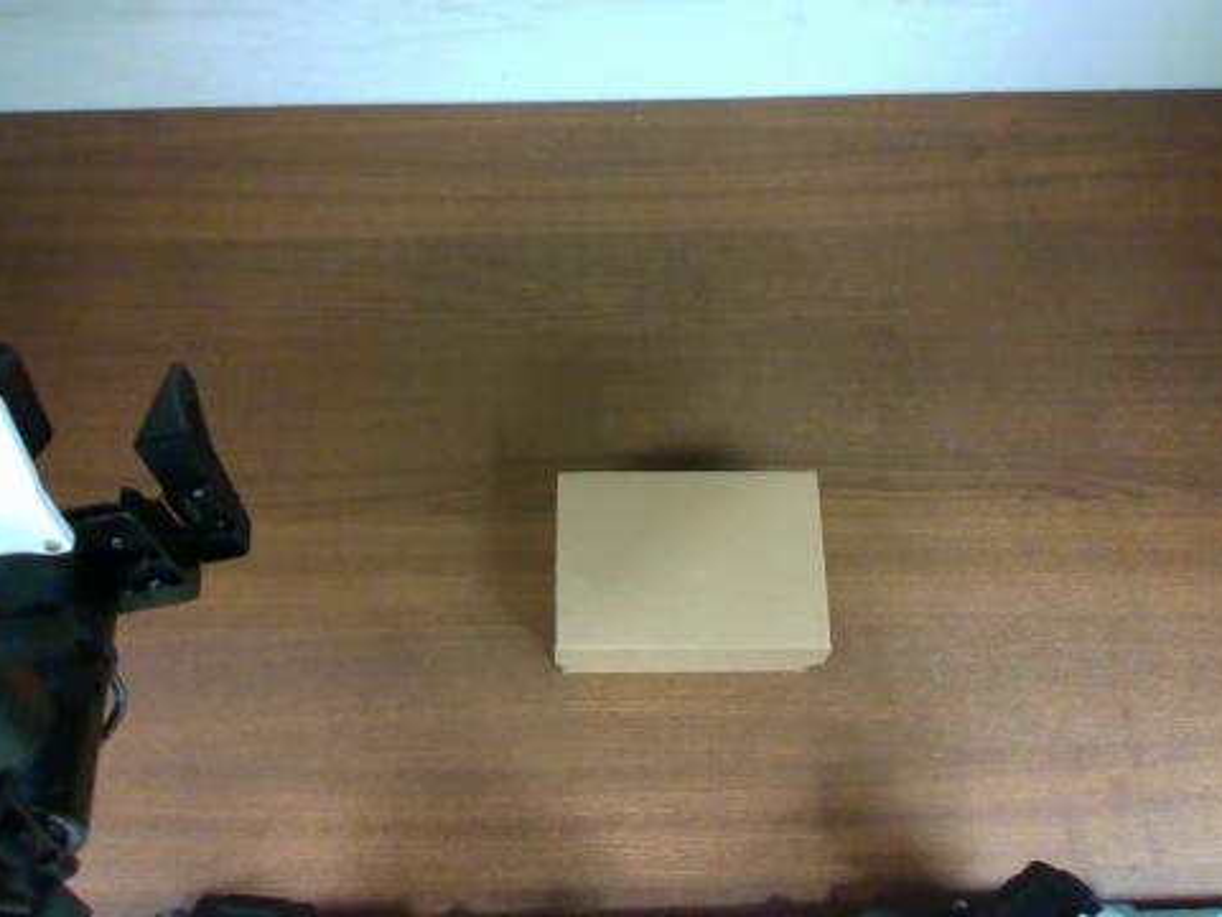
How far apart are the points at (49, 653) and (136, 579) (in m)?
0.06
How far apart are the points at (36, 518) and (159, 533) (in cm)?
4.4
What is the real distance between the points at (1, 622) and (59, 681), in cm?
7.3
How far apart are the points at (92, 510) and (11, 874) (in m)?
0.13
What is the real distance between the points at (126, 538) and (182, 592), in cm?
4.1
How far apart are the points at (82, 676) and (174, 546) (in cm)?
6.5
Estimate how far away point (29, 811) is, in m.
0.38
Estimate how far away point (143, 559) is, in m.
0.46
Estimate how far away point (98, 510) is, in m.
0.44
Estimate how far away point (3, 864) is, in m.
0.36
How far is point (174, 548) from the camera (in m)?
0.47
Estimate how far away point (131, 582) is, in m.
0.47
